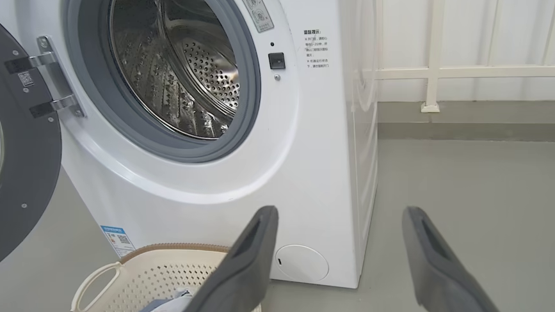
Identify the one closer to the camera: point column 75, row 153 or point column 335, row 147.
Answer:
Point column 335, row 147
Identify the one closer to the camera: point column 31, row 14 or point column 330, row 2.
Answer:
Point column 330, row 2
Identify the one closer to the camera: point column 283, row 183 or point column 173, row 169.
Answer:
Point column 283, row 183
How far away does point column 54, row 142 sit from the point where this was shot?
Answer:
57.8 cm
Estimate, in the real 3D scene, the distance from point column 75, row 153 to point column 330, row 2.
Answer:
54.9 cm
